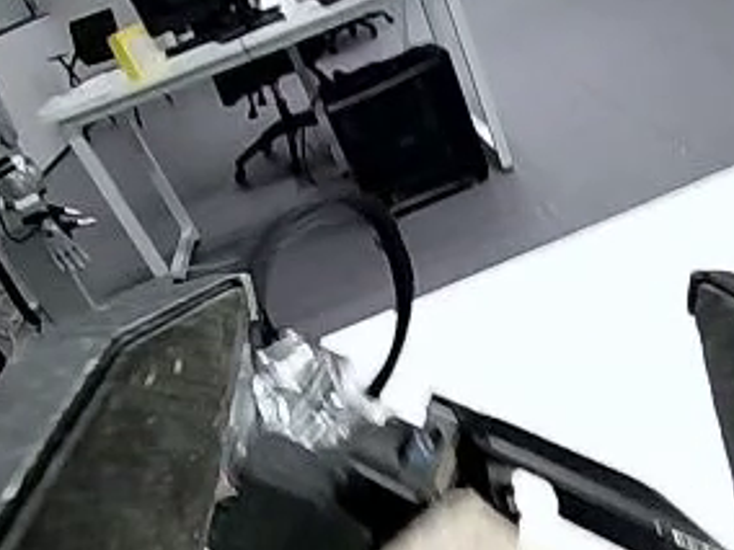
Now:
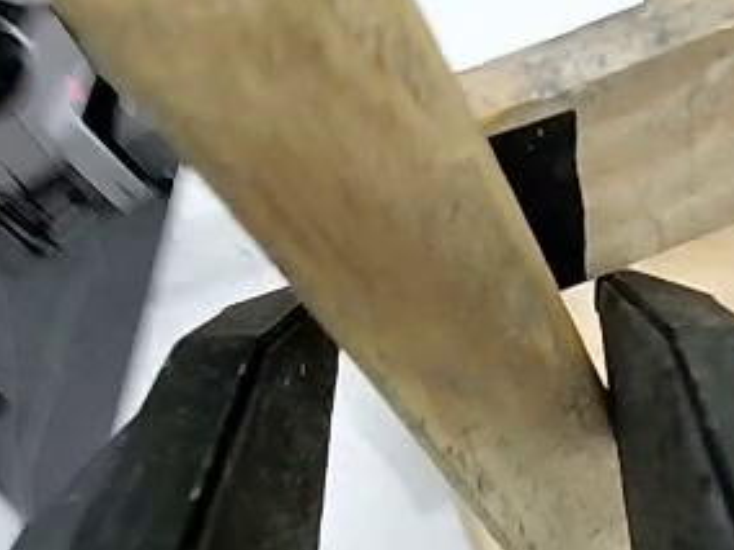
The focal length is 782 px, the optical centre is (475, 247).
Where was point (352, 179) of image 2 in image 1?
moved
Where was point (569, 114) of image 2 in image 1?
moved
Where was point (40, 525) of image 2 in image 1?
on the gripper
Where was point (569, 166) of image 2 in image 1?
moved
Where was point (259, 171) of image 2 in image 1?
moved
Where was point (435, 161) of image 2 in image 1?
moved
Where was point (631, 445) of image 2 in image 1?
on the gripper
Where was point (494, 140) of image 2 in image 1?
moved
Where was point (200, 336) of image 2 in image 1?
on the gripper
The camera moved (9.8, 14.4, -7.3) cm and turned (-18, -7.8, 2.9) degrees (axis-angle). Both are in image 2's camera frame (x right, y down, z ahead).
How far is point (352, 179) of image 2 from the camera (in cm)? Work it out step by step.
Match in image 1: it moved, so can't triangulate
Depth by eye: about 6.7 cm
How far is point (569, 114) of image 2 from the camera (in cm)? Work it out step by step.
Match in image 1: it moved, so can't triangulate
Depth by eye: about 7.5 cm
